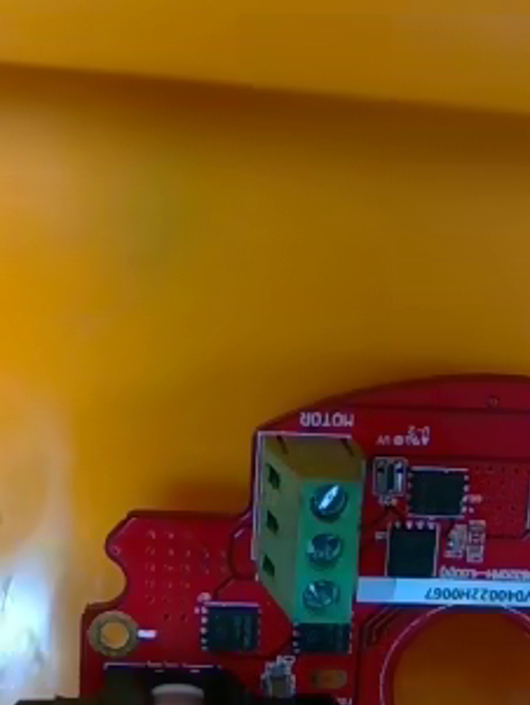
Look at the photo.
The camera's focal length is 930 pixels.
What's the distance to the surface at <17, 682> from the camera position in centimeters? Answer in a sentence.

The depth at the surface at <17, 682> is 13.4 cm.

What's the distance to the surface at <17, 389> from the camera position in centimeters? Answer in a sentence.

The depth at the surface at <17, 389> is 11.6 cm.

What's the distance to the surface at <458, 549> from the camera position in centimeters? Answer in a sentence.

The depth at the surface at <458, 549> is 12.3 cm.

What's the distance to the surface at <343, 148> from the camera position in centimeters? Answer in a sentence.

The depth at the surface at <343, 148> is 10.8 cm.

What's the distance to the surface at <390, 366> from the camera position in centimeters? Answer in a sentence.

The depth at the surface at <390, 366> is 11.9 cm.

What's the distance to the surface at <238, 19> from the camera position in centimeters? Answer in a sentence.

The depth at the surface at <238, 19> is 10.1 cm.

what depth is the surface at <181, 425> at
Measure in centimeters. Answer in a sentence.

Relative to the camera, the surface at <181, 425> sits at a depth of 12.0 cm.

